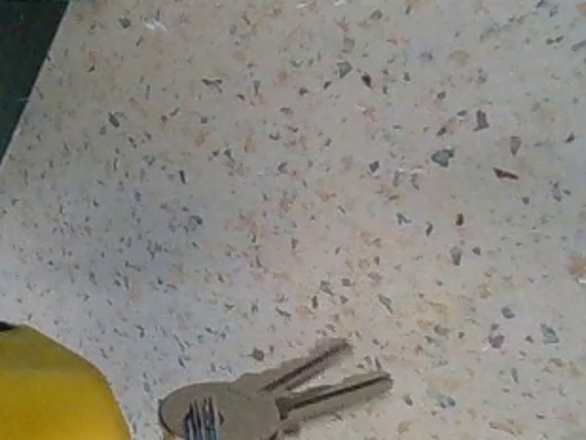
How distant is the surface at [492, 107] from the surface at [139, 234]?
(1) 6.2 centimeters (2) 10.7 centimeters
2
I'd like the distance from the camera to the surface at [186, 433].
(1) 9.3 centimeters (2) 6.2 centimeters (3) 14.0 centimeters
1
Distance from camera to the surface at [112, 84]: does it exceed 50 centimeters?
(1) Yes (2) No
2
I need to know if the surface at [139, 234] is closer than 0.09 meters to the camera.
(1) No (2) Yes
1
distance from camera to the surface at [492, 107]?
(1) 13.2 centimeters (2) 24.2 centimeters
1
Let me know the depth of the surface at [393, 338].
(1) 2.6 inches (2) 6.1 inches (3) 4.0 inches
2
